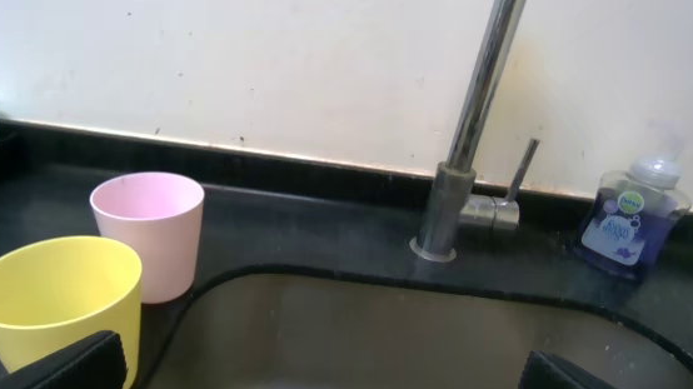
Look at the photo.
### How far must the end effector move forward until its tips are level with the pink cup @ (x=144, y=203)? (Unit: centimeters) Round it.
18 cm.

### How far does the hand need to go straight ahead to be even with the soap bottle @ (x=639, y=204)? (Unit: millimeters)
259 mm.

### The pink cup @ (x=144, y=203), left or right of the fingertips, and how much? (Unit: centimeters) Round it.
14 cm to the left.

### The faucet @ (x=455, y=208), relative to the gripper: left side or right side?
Right.

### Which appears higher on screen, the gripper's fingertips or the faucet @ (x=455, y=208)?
The faucet @ (x=455, y=208).

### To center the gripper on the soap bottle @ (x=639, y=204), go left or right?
Right.

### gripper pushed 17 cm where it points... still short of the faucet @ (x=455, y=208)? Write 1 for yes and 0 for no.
1

